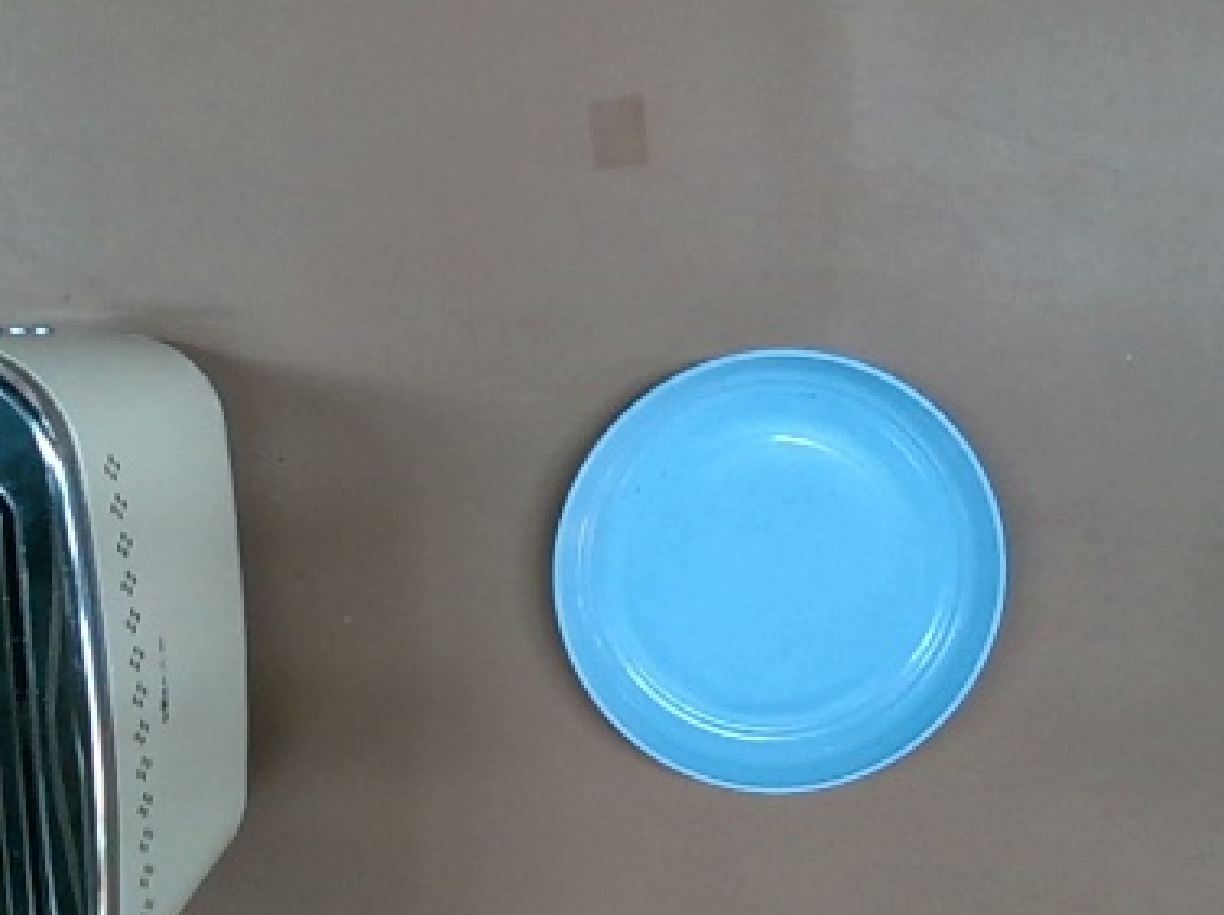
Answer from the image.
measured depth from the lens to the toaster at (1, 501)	38.8 centimetres
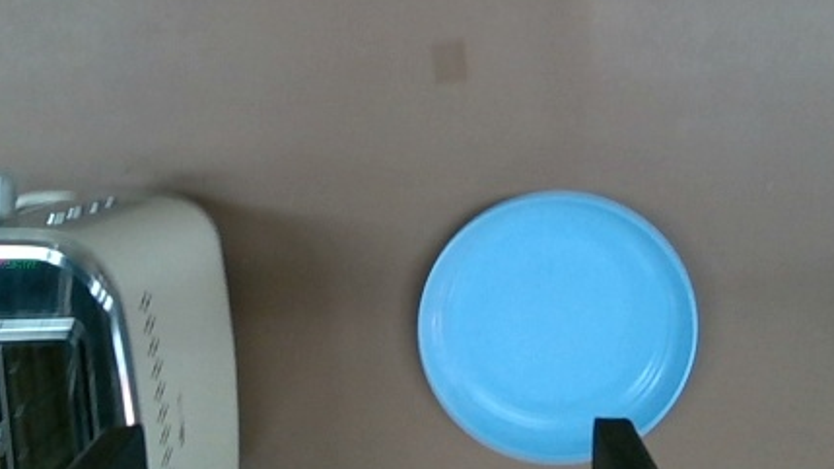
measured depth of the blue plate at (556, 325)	55.2 centimetres
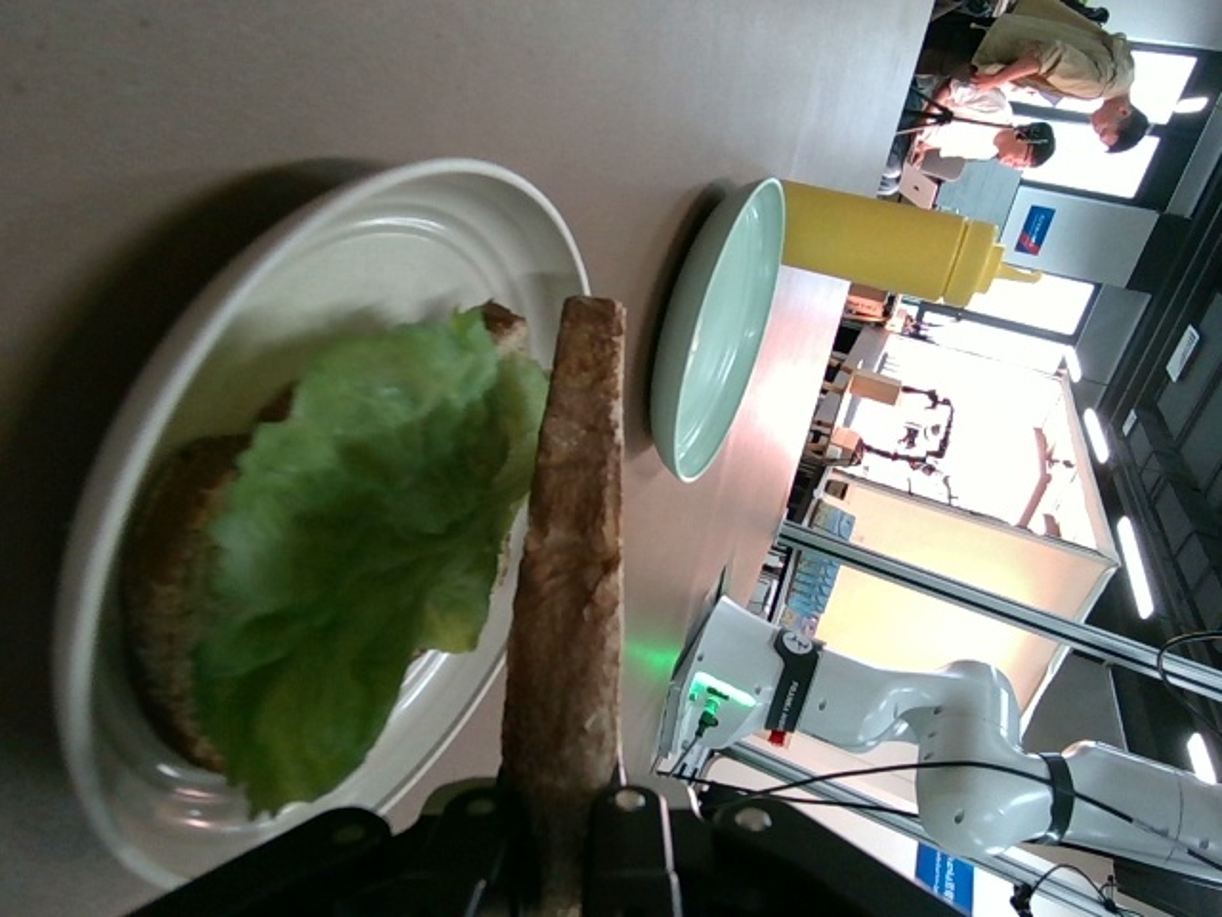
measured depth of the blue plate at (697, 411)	54.0 centimetres
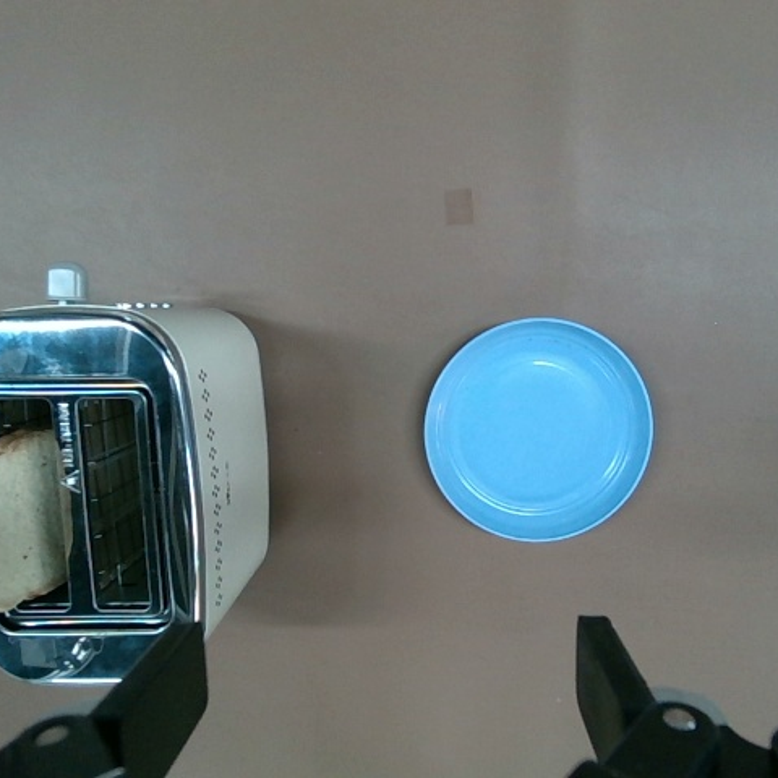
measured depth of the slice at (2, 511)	37.0 centimetres
